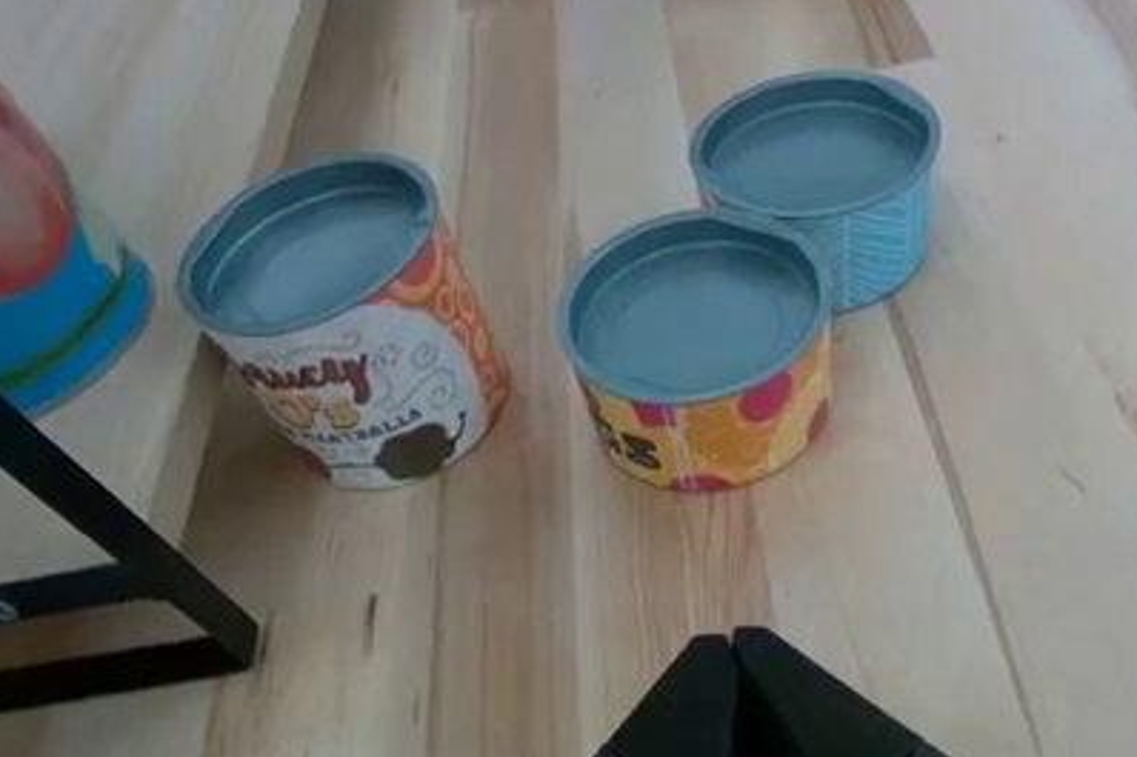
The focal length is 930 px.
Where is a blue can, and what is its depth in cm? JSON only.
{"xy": [812, 152], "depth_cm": 24.9}
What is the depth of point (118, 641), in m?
0.220
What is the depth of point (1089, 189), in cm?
26.2
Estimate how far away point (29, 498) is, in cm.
19.8
